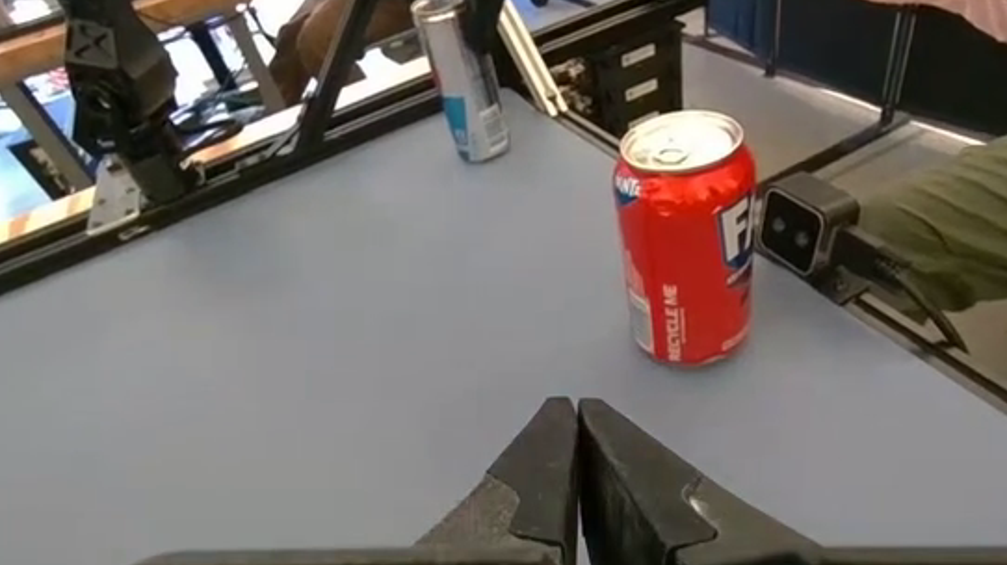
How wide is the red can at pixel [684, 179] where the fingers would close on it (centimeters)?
6.1 cm
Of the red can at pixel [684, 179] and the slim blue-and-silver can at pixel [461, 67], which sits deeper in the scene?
the slim blue-and-silver can
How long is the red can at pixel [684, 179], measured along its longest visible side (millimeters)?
129 mm
